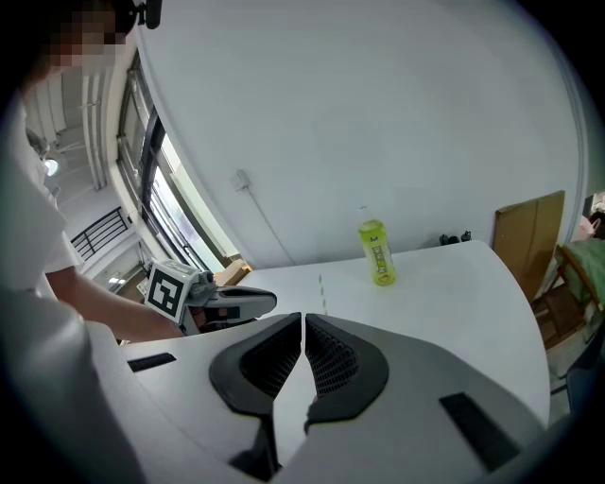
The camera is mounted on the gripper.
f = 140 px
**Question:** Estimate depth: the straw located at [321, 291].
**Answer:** 45.7 centimeters.

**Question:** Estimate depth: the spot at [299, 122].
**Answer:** 41.7 centimeters.

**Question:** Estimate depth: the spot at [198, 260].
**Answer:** 192.5 centimeters.

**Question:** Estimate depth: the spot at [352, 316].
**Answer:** 32.9 centimeters.

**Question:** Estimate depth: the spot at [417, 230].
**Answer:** 47.1 centimeters.

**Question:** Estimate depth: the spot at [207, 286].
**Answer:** 19.3 centimeters.

